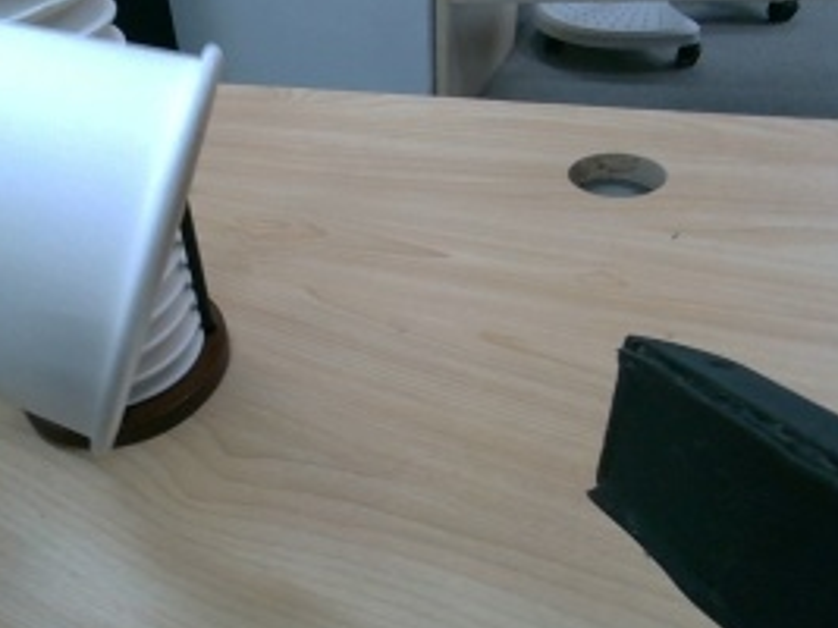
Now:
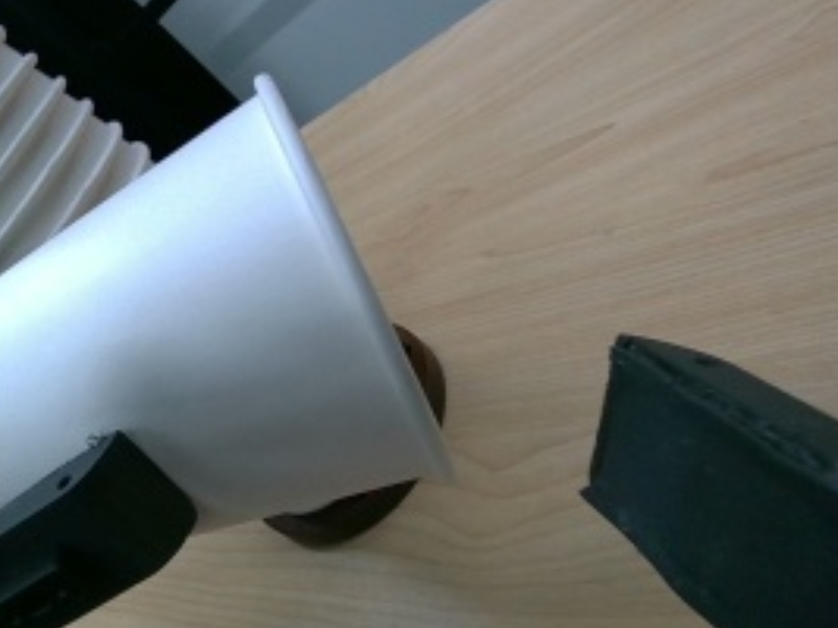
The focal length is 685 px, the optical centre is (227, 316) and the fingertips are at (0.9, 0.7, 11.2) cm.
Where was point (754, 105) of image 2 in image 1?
[533, 304]
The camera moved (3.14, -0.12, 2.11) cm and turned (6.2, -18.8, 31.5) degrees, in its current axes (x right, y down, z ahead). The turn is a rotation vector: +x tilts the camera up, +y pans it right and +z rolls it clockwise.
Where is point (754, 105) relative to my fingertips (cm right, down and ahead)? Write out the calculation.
In image 1: (533, 304)
Lens distortion: too large to triangulate
Depth by eye ≈ 24.2 cm
Right of the camera ≈ 18.8 cm
Down from the camera ≈ -7.6 cm
Offset = (right, down, depth) - fingertips = (18.8, -7.6, 24.2) - (0.9, 0.7, 11.2) = (17.9, -8.3, 13.0) cm
Would the fingertips close on that exact spot? no
